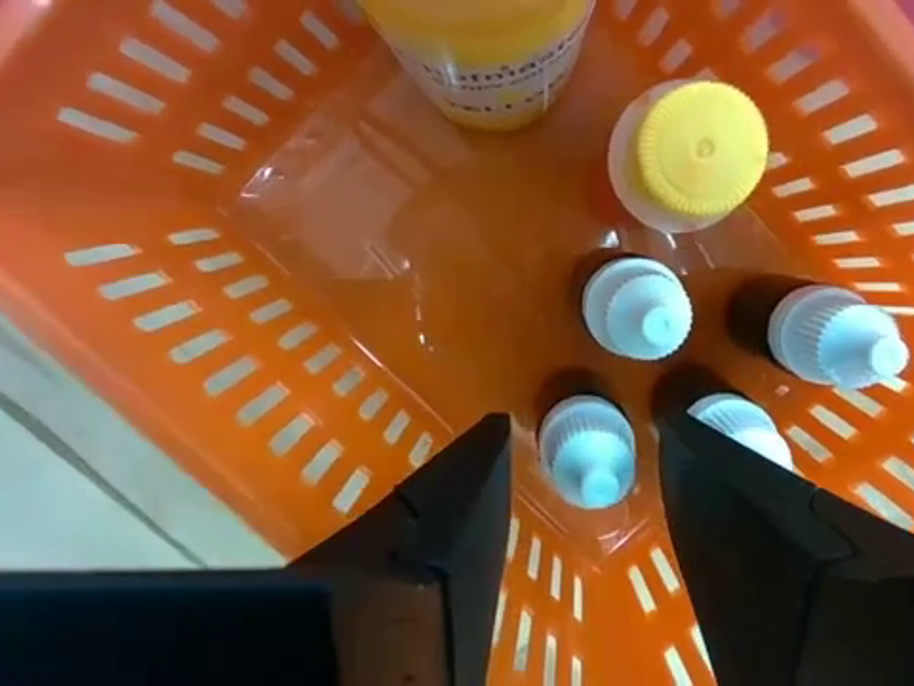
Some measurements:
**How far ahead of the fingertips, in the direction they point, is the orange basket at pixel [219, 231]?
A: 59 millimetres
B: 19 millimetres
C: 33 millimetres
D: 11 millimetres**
C

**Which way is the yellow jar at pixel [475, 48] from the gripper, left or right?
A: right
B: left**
B

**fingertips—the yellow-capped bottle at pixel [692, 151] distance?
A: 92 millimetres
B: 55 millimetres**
B

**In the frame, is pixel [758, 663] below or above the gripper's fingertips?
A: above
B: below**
B

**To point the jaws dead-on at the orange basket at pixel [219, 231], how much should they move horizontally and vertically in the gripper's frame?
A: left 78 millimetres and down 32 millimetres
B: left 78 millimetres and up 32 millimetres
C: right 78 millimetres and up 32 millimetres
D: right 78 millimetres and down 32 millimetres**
B

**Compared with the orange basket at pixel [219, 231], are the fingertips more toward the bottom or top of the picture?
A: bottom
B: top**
A

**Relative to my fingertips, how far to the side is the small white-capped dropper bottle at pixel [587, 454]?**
left 2 millimetres

